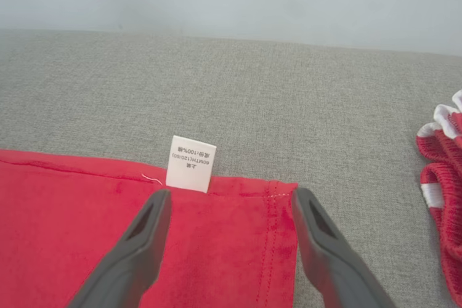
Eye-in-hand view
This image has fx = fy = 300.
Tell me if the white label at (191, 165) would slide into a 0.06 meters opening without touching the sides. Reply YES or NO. YES
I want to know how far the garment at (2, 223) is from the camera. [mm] 176
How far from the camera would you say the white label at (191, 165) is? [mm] 176
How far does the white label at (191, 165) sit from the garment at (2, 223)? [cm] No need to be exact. 12
